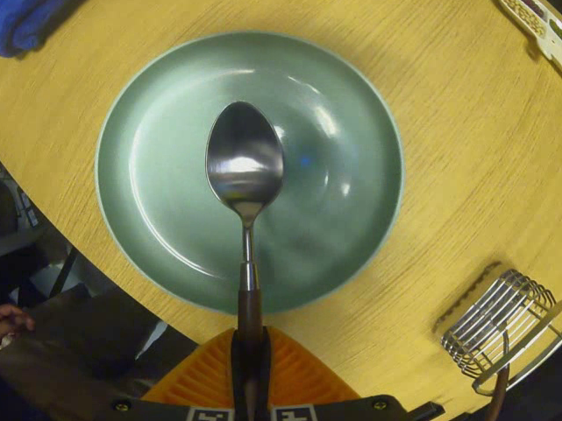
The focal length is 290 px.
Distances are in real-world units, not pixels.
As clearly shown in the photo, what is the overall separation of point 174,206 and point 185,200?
0.010 meters

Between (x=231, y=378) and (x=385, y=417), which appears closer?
(x=385, y=417)

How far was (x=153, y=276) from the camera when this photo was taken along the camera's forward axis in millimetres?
182

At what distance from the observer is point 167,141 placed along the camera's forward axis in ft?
0.626

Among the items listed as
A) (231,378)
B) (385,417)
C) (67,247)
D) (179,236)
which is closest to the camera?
(385,417)

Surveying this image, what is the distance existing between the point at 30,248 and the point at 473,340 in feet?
4.736

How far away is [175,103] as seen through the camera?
0.605 feet

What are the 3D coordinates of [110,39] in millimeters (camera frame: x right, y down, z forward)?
(-146, -180, 179)

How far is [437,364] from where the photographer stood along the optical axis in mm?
237

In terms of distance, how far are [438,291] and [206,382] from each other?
0.213m

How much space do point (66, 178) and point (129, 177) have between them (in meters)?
0.082

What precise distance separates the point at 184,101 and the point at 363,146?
0.131 m

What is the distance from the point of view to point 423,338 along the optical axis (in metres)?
0.227

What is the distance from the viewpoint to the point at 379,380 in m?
0.237

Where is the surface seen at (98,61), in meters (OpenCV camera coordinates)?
(-0.156, -0.155, 0.184)

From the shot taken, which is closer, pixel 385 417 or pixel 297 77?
pixel 385 417

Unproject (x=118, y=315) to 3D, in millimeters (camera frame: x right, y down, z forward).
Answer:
(-272, 205, 402)

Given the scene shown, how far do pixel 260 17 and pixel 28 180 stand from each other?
27.9 centimetres

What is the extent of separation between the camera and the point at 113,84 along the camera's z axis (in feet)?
0.618

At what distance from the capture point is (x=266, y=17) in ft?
0.586

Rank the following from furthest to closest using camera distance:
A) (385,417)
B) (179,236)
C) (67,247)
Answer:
(67,247) → (179,236) → (385,417)

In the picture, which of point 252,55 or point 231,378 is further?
point 252,55

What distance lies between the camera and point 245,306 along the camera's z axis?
0.434 ft
